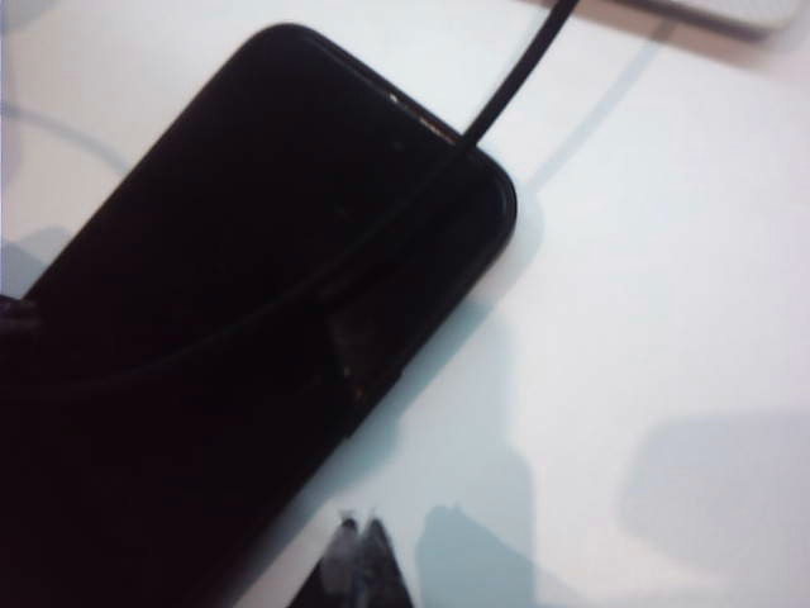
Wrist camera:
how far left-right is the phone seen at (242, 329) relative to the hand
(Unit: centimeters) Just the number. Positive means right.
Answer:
-3.1
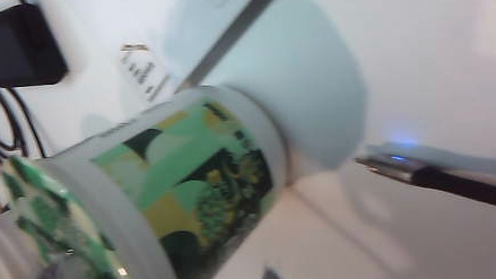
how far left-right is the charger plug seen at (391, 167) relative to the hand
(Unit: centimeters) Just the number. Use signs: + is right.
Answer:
7.1
